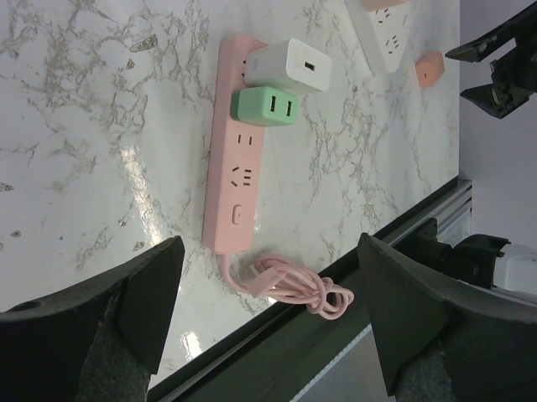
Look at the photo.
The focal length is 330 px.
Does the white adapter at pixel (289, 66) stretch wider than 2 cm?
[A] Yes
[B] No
[A]
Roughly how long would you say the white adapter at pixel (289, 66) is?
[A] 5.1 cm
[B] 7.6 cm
[B]
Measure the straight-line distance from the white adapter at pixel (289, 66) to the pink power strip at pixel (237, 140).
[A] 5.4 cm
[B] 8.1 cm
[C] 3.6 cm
[B]
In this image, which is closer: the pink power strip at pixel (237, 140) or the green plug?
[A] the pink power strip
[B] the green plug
[B]
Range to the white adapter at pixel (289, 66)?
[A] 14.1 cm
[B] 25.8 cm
[B]
